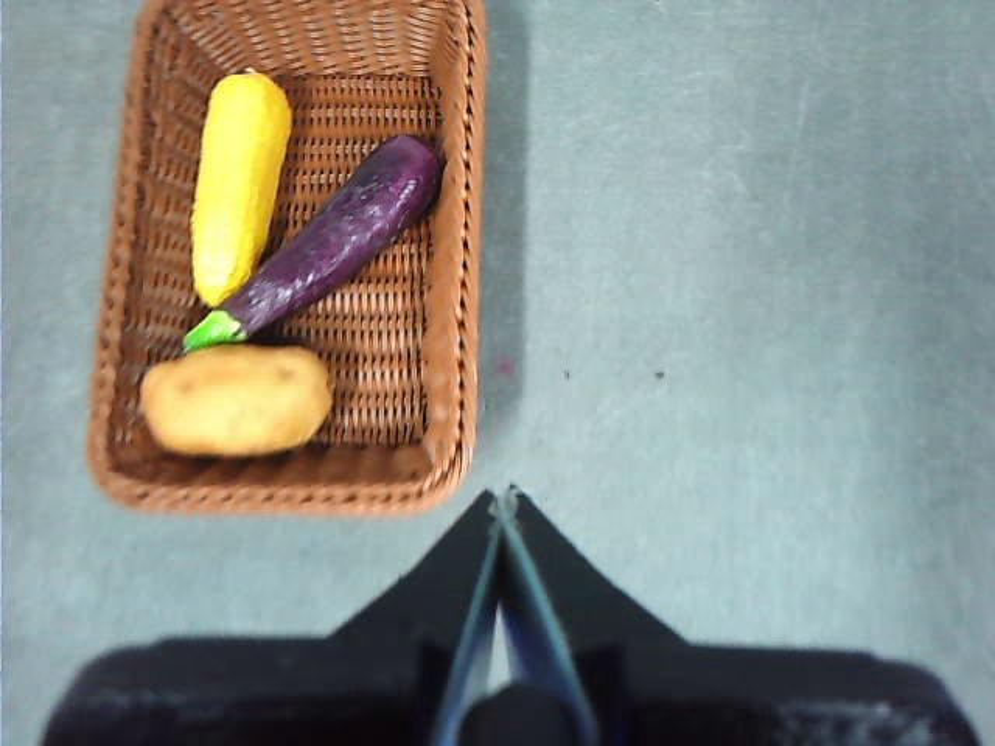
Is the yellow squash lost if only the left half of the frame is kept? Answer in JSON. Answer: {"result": "no"}
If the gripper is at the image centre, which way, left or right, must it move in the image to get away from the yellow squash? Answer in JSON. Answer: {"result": "right"}
